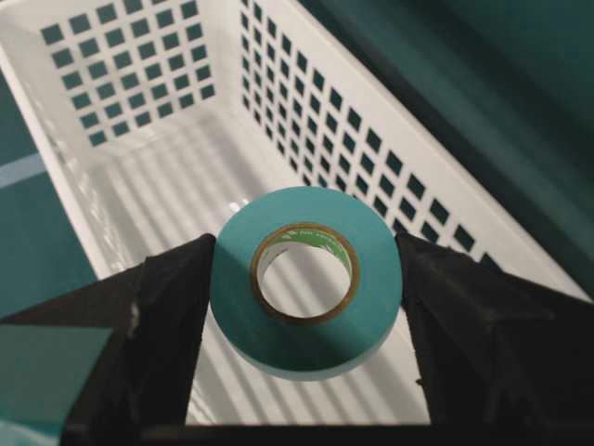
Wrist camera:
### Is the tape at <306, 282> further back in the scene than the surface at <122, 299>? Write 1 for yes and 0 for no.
1

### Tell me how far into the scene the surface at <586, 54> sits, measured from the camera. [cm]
30.1

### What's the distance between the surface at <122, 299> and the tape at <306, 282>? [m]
0.247

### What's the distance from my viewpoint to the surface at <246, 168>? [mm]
393

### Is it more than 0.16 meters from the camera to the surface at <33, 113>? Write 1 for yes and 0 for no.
1

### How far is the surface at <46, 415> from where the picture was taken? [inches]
3.1

